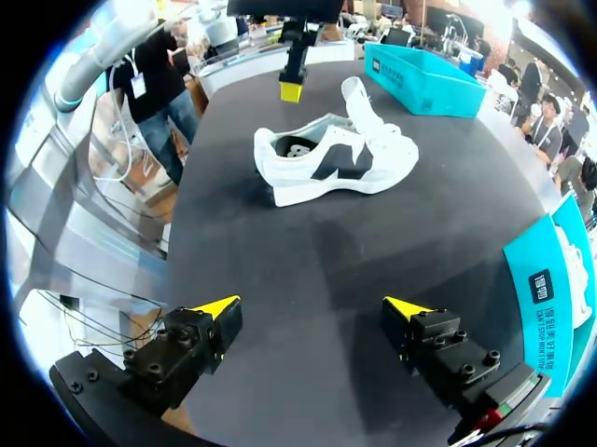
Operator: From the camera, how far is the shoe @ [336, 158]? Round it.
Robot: About 0.26 m.
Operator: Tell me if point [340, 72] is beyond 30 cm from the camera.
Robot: Yes.
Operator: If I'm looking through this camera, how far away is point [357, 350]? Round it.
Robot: About 0.22 m.
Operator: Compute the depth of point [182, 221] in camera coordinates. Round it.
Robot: About 0.35 m.
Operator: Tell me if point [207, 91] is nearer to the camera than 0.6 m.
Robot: No.
